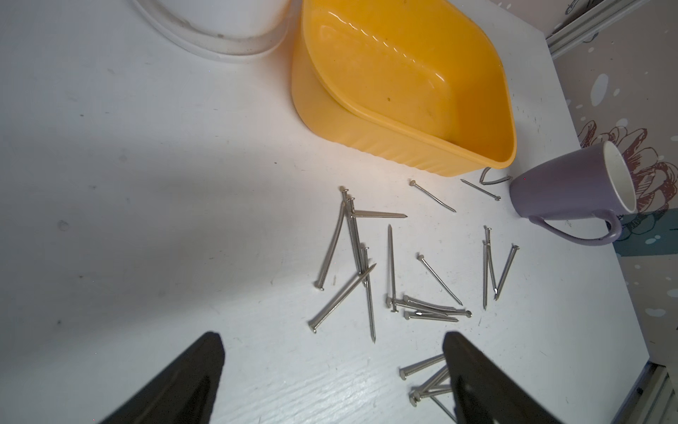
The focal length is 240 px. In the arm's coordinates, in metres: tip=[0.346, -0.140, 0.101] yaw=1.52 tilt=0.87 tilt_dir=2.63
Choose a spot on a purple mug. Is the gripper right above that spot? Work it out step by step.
Purple mug: at (577, 186)
Spot straight below the gripper: (277, 316)
Gap right in the picture ≈ 0.327 m
Gap up in the picture ≈ 0.124 m
Picture right, in the arm's axes = (cos(yaw), sin(yaw)) = (cos(1.52), sin(1.52)) = (0.051, 0.999)
Picture up, in the arm's axes = (-sin(yaw), cos(yaw)) = (-0.999, 0.051)
Move = gap right · picture right + gap up · picture up = 0.327 · (0.051, 0.999) + 0.124 · (-0.999, 0.051) = (-0.107, 0.333) m
Goal = tip + move = (0.346, -0.140) + (-0.107, 0.333) = (0.239, 0.193) m
Distance to move = √((-0.107)² + 0.333²) = 0.350 m
Lined up (within 0.02 m)? 0.350 ≥ 0.02, so no
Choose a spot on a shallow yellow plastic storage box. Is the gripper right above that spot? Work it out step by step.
Shallow yellow plastic storage box: at (401, 90)
Spot straight below the gripper: (277, 316)
Gap right in the picture ≈ 0.128 m
Gap up in the picture ≈ 0.225 m
Picture right, in the arm's axes = (cos(yaw), sin(yaw)) = (cos(1.52), sin(1.52)) = (0.051, 0.999)
Picture up, in the arm's axes = (-sin(yaw), cos(yaw)) = (-0.999, 0.051)
Move = gap right · picture right + gap up · picture up = 0.128 · (0.051, 0.999) + 0.225 · (-0.999, 0.051) = (-0.218, 0.139) m
Goal = tip + move = (0.346, -0.140) + (-0.218, 0.139) = (0.128, -0.001) m
Distance to move = √((-0.218)² + 0.139²) = 0.259 m
Lined up (within 0.02 m)? 0.259 ≥ 0.02, so no
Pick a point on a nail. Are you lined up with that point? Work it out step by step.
Nail: at (413, 183)
Spot straight below the gripper: (277, 316)
Gap right in the picture ≈ 0.138 m
Gap up in the picture ≈ 0.119 m
Picture right, in the arm's axes = (cos(yaw), sin(yaw)) = (cos(1.52), sin(1.52)) = (0.051, 0.999)
Picture up, in the arm's axes = (-sin(yaw), cos(yaw)) = (-0.999, 0.051)
Move = gap right · picture right + gap up · picture up = 0.138 · (0.051, 0.999) + 0.119 · (-0.999, 0.051) = (-0.112, 0.144) m
Goal = tip + move = (0.346, -0.140) + (-0.112, 0.144) = (0.234, 0.004) m
Distance to move = √((-0.112)² + 0.144²) = 0.182 m
Lined up (within 0.02 m)? 0.182 ≥ 0.02, so no
